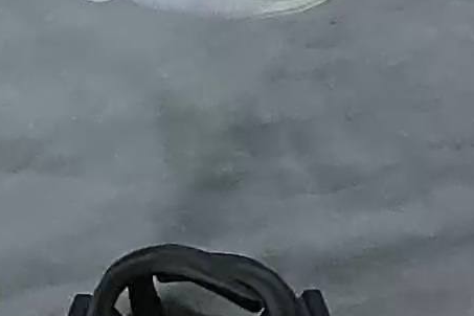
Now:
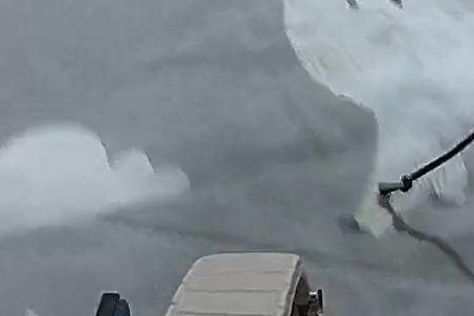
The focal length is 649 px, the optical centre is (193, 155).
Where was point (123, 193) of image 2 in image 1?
out of view
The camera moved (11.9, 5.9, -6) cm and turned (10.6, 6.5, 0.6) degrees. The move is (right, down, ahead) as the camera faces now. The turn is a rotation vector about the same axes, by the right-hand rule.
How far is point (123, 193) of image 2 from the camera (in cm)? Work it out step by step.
Same point in image 1: out of view, so can't triangulate
Estimated depth ≈ 19.4 cm
